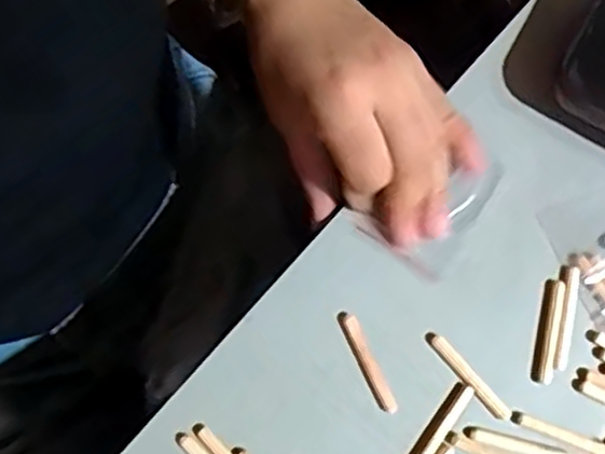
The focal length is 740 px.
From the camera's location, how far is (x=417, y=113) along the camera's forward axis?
0.329 m

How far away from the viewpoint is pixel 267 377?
349mm

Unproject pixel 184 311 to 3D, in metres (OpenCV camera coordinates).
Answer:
(-0.087, 0.062, 0.549)

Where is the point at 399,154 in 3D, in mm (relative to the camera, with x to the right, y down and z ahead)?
(43, -32, 327)

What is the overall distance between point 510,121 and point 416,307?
0.108 meters

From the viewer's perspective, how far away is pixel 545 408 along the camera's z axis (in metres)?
0.346

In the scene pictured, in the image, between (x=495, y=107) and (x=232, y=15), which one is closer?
(x=495, y=107)

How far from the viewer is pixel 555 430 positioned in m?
0.342

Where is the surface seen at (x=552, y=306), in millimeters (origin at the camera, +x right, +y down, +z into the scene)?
(121, 38, 357)

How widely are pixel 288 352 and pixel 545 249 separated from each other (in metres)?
0.136

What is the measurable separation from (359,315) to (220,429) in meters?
0.084

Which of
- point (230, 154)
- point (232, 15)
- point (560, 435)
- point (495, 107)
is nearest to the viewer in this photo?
point (560, 435)

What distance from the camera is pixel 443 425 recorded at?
34.5 centimetres

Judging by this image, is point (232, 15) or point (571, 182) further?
point (232, 15)

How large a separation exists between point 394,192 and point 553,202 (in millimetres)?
88

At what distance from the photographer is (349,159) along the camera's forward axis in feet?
1.058

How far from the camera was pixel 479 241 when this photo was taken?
0.367 meters

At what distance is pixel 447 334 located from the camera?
0.353 m

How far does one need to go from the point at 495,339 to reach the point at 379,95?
13.0cm

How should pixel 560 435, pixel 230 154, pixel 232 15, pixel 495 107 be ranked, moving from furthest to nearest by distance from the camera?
pixel 232 15
pixel 230 154
pixel 495 107
pixel 560 435

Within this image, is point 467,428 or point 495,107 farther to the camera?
point 495,107

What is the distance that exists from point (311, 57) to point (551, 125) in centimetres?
13.4

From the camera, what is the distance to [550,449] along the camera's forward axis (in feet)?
1.117
